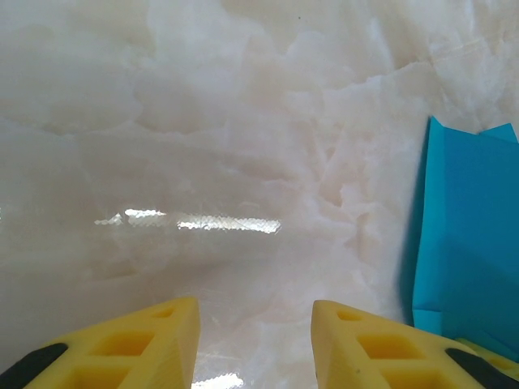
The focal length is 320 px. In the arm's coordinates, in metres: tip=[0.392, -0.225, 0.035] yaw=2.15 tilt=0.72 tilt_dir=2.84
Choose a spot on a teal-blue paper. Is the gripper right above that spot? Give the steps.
Teal-blue paper: pixel (465, 293)
Spot straight below the gripper: (225, 295)
Gap right in the image ≈ 0.136 m
Gap up in the image ≈ -0.019 m
Image right, in the arm's axes = (cos(yaw), sin(yaw)) = (cos(2.15), sin(2.15)) = (-0.547, 0.837)
Image up, in the arm's axes = (-sin(yaw), cos(yaw)) = (-0.837, -0.547)
Move = gap right × image right + gap up × image up = 0.136 × (-0.547, 0.837) + (-0.019) × (-0.837, -0.547) = (-0.058, 0.124) m
Target = tip + move = (0.392, -0.225) + (-0.058, 0.124) = (0.334, -0.101) m
Length of the move = √((-0.058)² + 0.124²) = 0.137 m
Lined up (within 0.02 m)? 0.137 ≥ 0.02, so no
